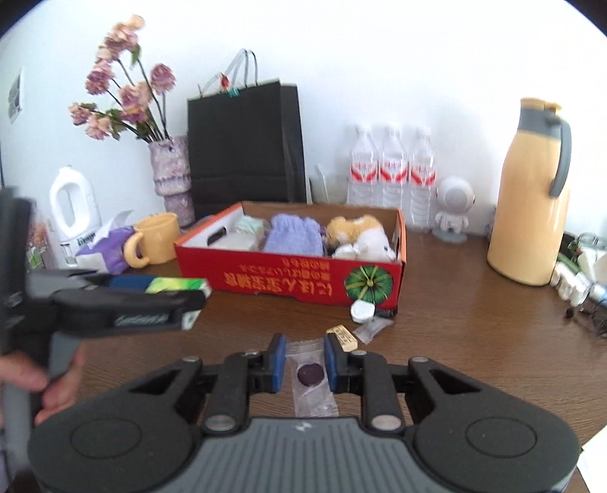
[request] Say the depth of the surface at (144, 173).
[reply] 77.9 cm.
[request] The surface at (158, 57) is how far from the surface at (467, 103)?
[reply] 84.3 cm.
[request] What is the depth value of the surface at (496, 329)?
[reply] 29.7 cm.
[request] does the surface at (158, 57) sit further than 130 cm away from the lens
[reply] No.
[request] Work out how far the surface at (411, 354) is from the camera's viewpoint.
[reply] 28.2 cm.
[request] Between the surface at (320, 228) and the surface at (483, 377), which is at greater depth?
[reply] The surface at (320, 228).
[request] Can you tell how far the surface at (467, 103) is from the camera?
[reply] 45.1 cm.
